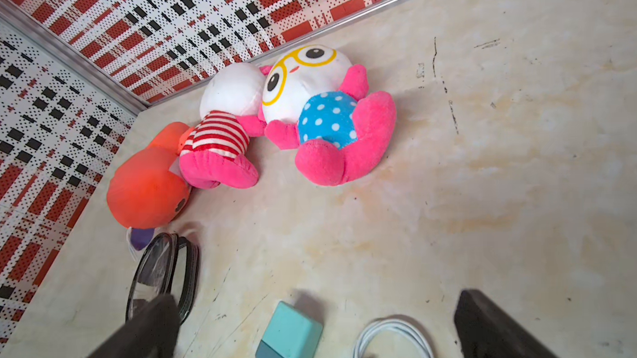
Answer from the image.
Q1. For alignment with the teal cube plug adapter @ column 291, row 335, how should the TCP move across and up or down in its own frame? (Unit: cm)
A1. left: 2 centimetres, down: 15 centimetres

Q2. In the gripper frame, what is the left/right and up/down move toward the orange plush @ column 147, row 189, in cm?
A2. left: 22 centimetres, down: 14 centimetres

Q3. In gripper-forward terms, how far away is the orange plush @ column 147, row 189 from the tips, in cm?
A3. 27 centimetres

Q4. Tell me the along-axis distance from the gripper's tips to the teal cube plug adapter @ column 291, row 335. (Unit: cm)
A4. 10 centimetres

